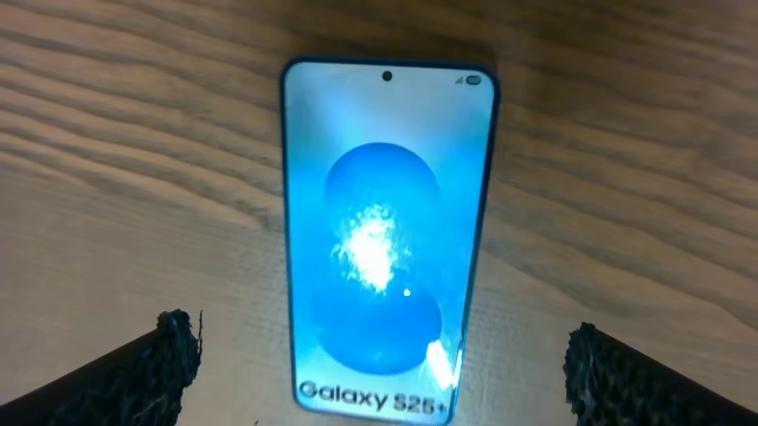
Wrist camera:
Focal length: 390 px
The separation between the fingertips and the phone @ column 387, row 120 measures 3 inches.
